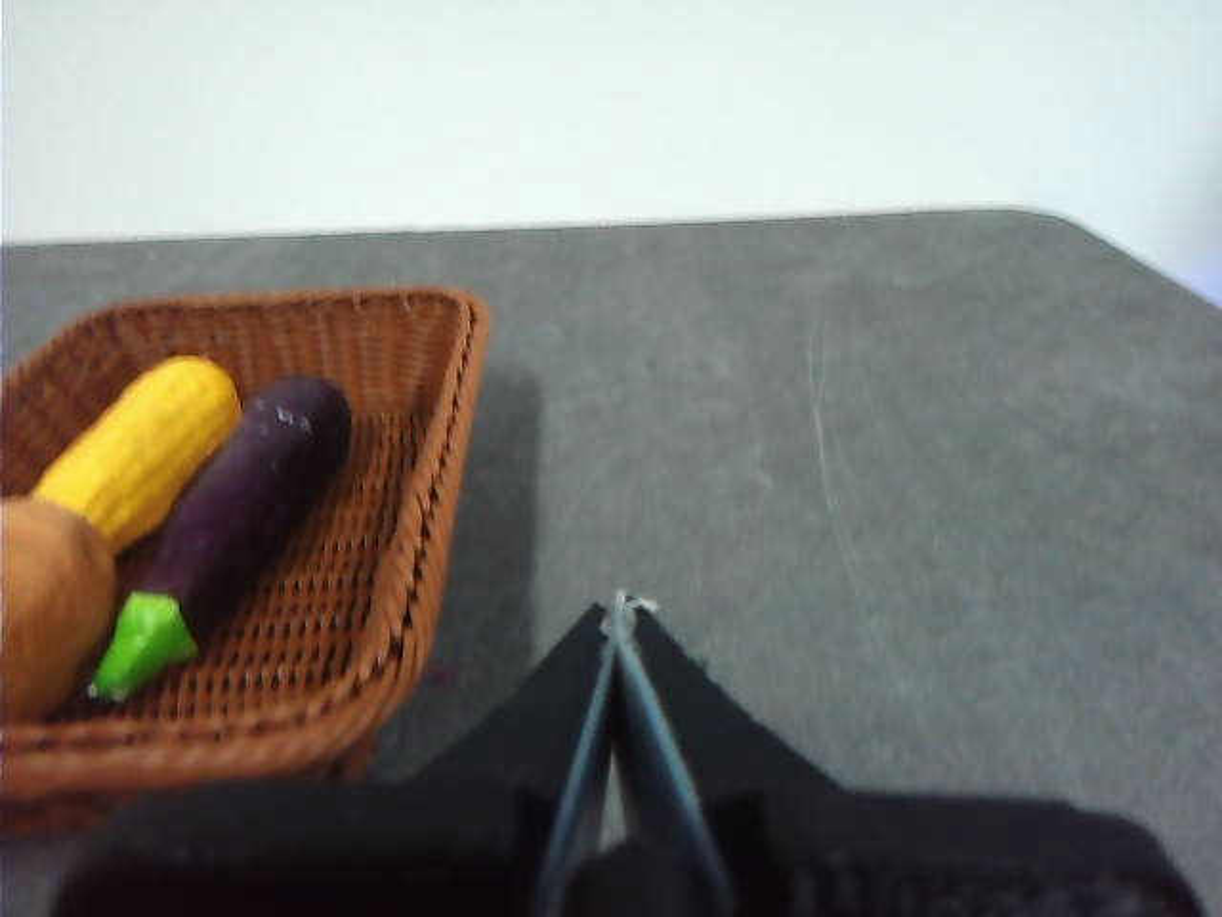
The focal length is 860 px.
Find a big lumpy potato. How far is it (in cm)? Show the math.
Location: (35, 595)
Opposite edges: (59, 509), (59, 703)
Span in the image = 703 - 509 = 194 px
Real span: about 5.7 cm
Distance from the camera = focal length * real span / span in the image = 860 * 5.7 / 194 = 25.3 cm
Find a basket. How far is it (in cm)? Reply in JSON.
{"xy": [453, 383], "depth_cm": 33.9}
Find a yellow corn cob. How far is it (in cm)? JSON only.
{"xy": [144, 449], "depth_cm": 32.9}
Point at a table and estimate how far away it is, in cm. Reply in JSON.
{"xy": [860, 440], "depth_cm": 42.3}
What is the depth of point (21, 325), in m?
0.555
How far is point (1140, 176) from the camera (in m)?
0.737
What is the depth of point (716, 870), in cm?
6.9
